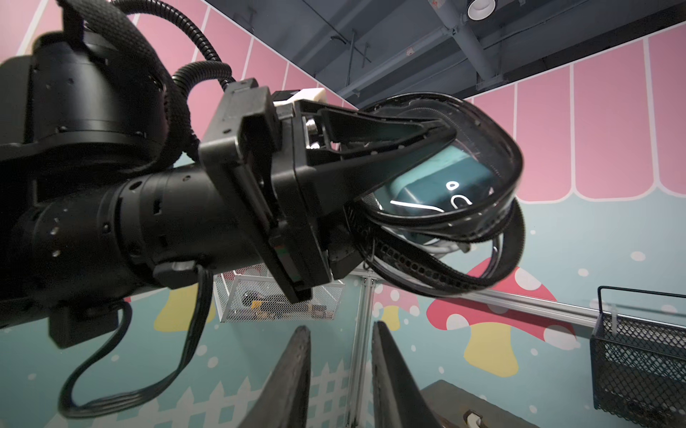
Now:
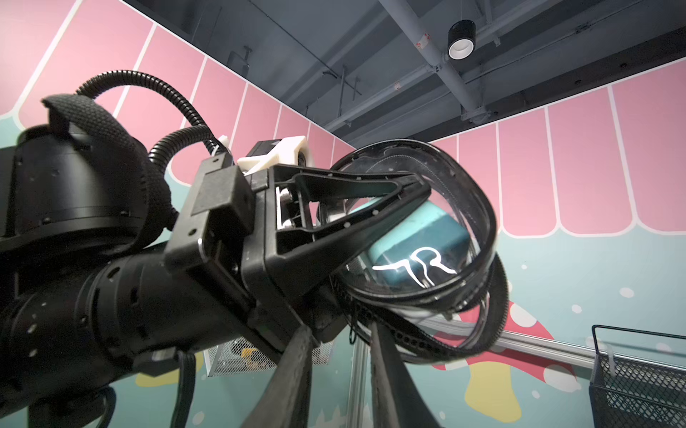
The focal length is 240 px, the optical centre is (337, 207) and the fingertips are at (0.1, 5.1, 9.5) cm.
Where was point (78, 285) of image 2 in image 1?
[99, 195]
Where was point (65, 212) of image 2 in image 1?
[81, 122]
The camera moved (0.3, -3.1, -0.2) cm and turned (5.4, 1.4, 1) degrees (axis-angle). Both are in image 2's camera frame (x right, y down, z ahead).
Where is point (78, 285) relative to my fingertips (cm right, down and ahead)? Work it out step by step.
Match in image 1: (99, 195)
Lens distortion: small, but non-square pixels can throw off triangulation
Depth ≈ 10.8 cm
Right of the camera ≈ -11.7 cm
Down from the camera ≈ 3.3 cm
Offset = (right, down, depth) − fingertips = (-11.7, 3.3, 10.8) − (0.1, 5.1, 9.5) = (-11.8, -1.8, 1.3) cm
Would closing now pinch that exact spot? no
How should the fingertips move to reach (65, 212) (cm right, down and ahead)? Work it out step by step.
Match in image 1: (81, 122)
Lens distortion: small, but non-square pixels can throw off triangulation
Depth ≈ 11.0 cm
Right of the camera = (x − centre x) × depth / focal length = (65 − 337) × 11.0 / 240 = -12.5 cm
Down from the camera = (y − centre y) × depth / focal length = (212 − 207) × 11.0 / 240 = 0.2 cm
Offset = (right, down, depth) − fingertips = (-12.5, 0.2, 11.0) − (0.1, 5.1, 9.5) = (-12.6, -4.9, 1.5) cm
Would closing now pinch that exact spot? no
